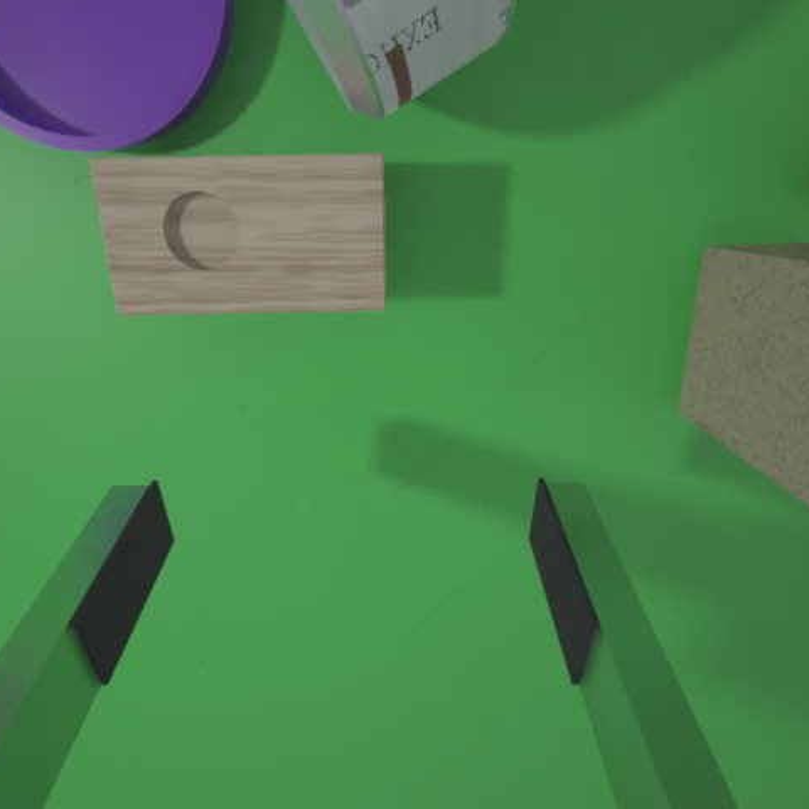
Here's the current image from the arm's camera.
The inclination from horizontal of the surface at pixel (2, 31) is 0 deg.
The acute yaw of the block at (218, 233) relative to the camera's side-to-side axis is 0 deg.
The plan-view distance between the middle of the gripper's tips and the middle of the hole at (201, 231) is 67 mm.
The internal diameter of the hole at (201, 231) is 17 mm.
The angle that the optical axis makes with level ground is 69 deg.
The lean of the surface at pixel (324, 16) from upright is 28 deg.
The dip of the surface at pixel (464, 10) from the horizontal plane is 66 deg.
